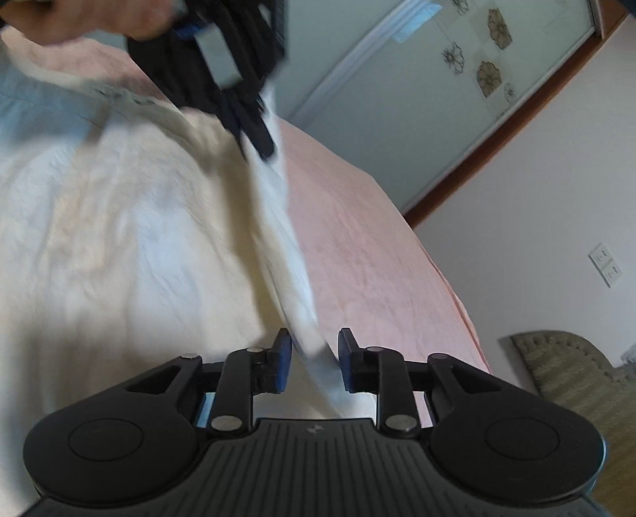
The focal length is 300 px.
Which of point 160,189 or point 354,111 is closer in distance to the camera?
point 160,189

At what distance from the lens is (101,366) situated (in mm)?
83

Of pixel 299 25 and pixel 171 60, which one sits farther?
pixel 299 25

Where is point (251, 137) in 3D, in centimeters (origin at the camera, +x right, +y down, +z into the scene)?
(-4.7, -9.4, 19.1)

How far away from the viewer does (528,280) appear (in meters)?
1.04

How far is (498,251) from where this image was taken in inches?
46.12

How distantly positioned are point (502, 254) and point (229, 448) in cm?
140.0

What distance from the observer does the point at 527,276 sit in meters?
1.05

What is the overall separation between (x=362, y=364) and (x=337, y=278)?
13.7cm

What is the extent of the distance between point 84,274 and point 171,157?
0.12m

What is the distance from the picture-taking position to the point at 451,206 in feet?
4.54

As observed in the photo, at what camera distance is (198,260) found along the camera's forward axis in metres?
0.15

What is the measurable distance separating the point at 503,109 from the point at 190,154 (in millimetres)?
1528

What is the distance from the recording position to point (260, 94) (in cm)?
16.8

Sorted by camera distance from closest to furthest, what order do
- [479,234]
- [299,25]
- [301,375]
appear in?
[301,375]
[299,25]
[479,234]

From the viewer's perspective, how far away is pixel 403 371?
0.259 ft

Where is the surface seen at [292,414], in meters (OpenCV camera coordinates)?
(-0.011, 0.063, 0.118)
